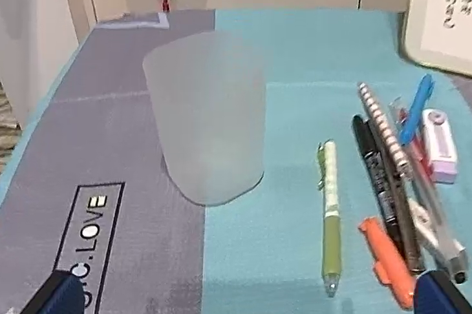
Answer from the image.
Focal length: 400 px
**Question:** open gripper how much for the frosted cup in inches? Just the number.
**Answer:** 2.7

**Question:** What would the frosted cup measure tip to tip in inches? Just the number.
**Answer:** 4.4

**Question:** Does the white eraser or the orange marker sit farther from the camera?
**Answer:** white eraser

